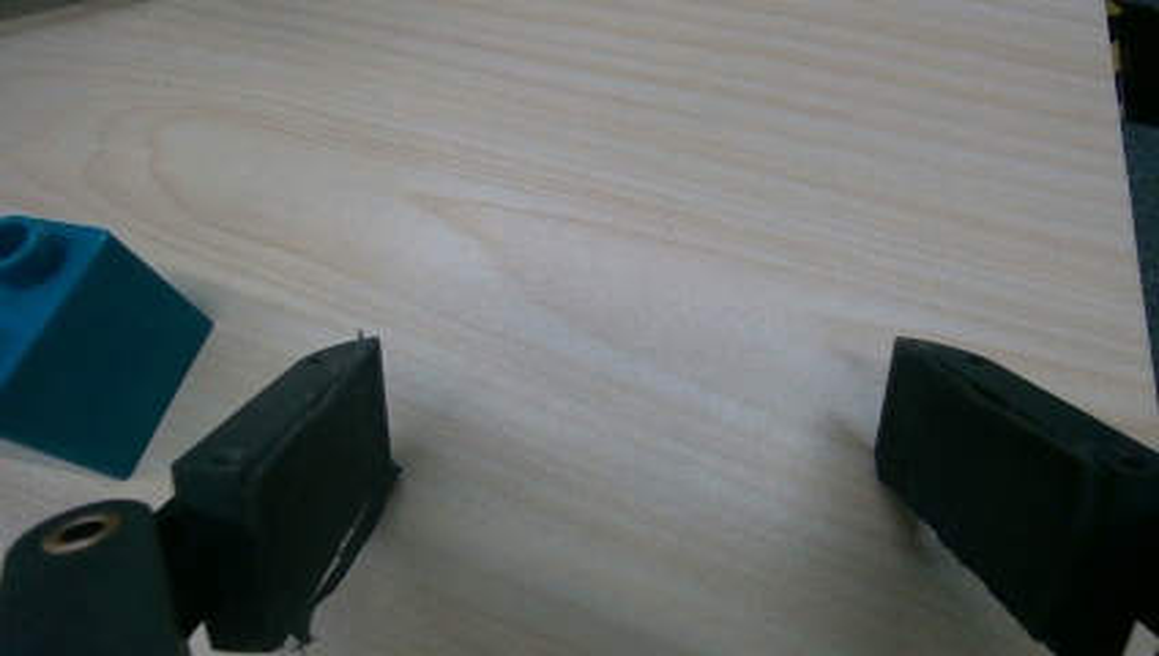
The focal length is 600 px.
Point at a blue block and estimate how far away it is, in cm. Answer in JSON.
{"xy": [83, 343], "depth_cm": 8.7}
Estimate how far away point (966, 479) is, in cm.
7.3
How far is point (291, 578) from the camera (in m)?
0.062
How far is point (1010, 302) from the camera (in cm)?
11.5
